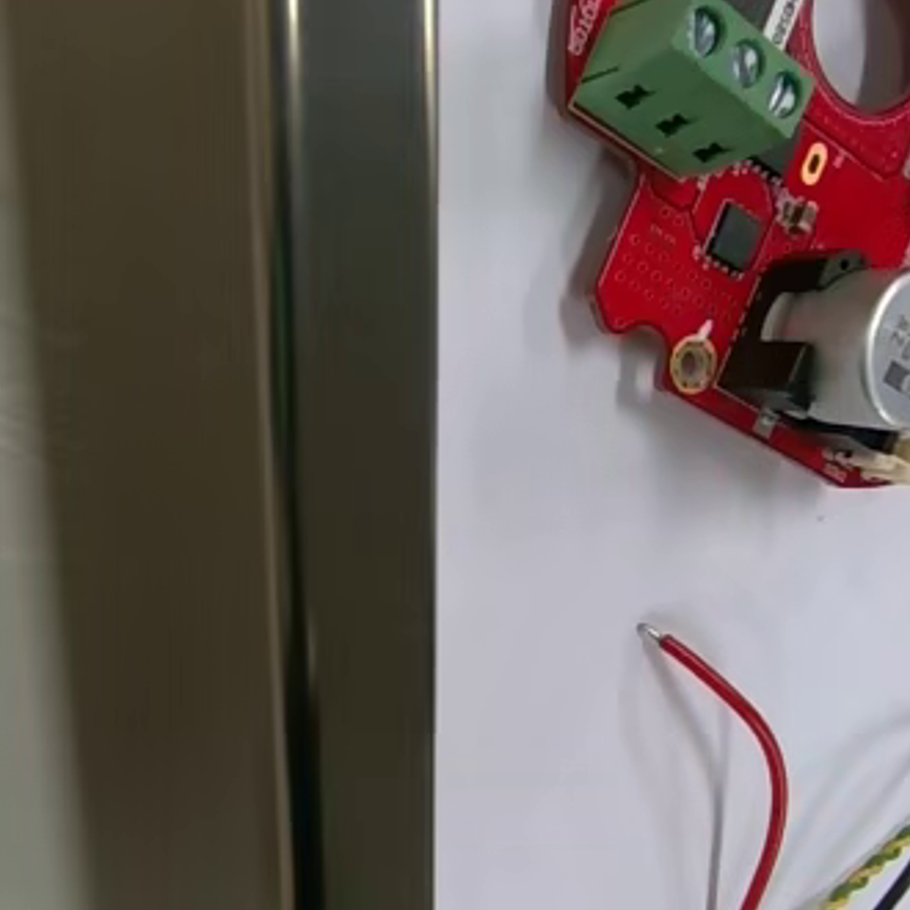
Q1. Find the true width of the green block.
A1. 2.0 cm

